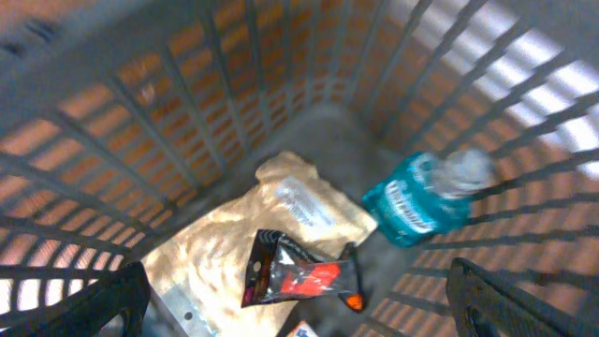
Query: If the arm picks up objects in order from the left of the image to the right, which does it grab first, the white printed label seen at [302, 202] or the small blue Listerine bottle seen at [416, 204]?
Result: The white printed label
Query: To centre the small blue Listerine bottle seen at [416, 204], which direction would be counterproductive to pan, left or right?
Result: Left
